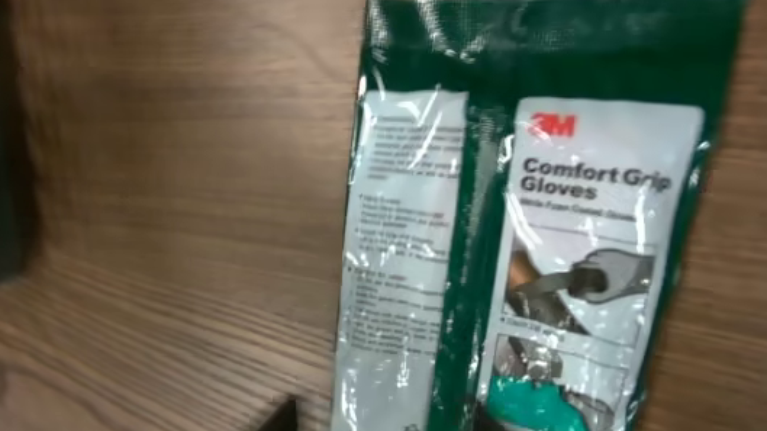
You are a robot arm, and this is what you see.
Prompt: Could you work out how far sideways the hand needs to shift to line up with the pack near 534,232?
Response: right by 6.1cm

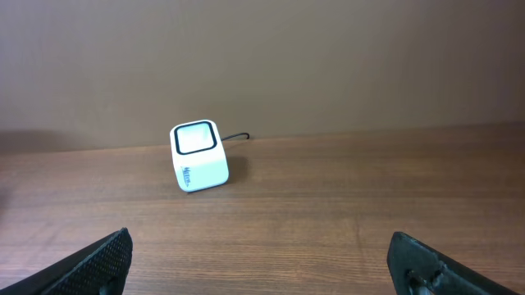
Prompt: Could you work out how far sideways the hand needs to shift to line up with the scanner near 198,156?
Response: left by 10.7cm

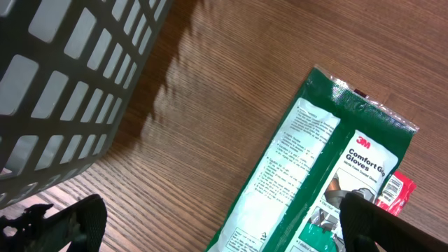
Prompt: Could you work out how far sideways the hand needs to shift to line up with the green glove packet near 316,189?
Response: right by 9.7cm

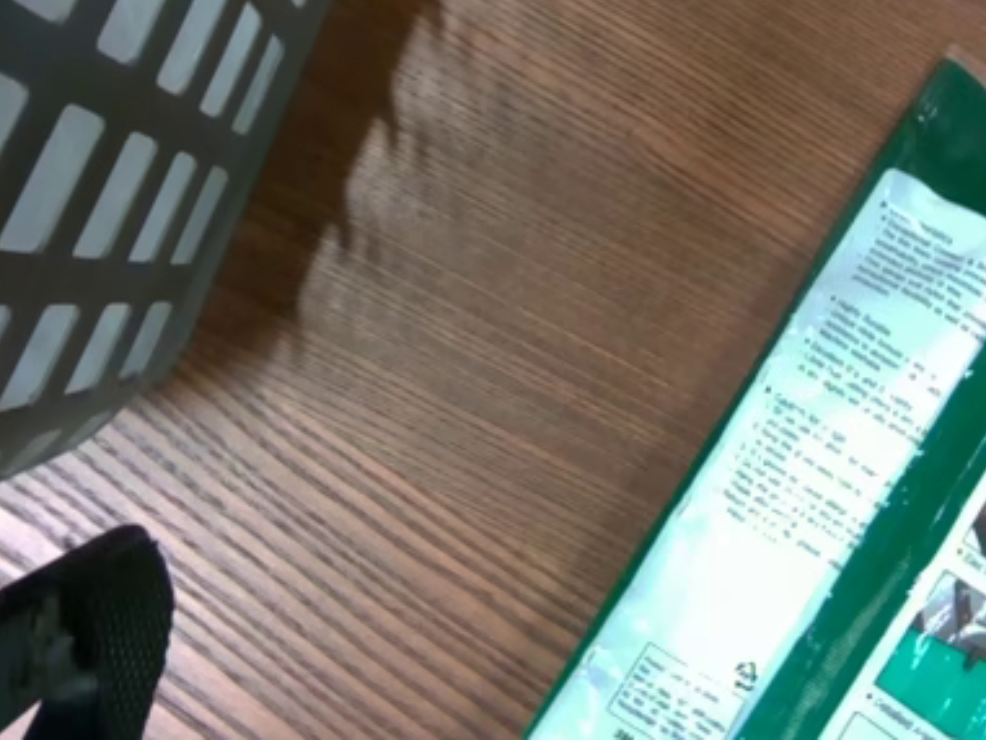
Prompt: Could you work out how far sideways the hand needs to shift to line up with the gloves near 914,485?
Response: right by 8.9cm

